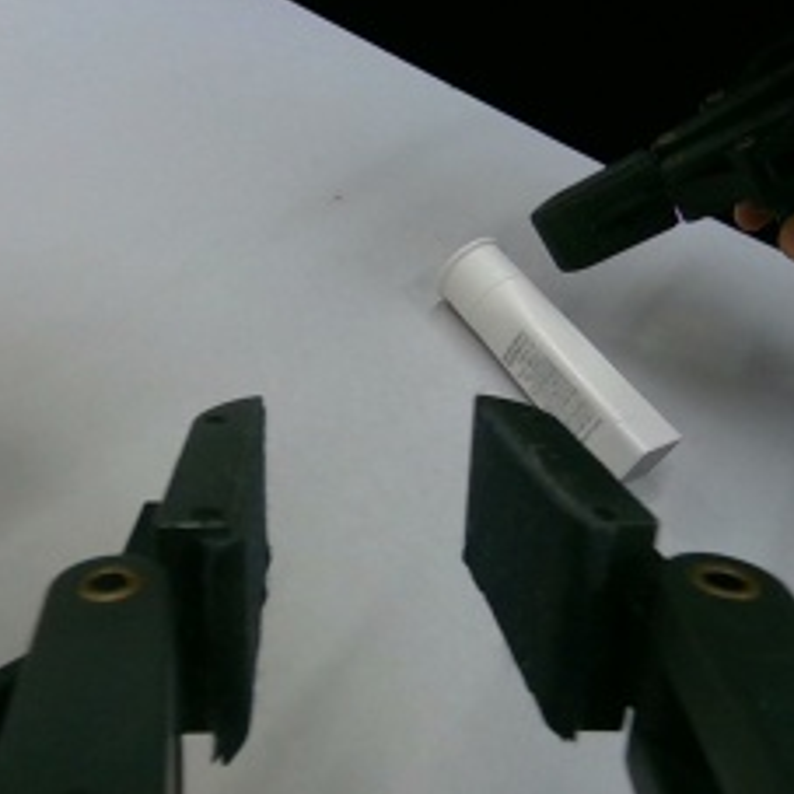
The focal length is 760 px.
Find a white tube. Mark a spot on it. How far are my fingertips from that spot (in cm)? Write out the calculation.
Where the fingertips would meet: at (372, 456), depth ≈ 11.4 cm
White tube: at (557, 358), depth ≈ 23.1 cm
Forward = object depth − fingertip depth = 23.1 − 11.4 = 11.7 cm
Right of the fingertips ≈ 6.6 cm
Down from the fingertips ≈ -2.2 cm
Straight-line distance = √(forward² + right² + down²) = √(11.7² + 6.6² + (-2.2)²) = 13.6 cm
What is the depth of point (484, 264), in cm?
25.2
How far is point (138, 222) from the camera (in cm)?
26.5
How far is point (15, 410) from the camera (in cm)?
19.6
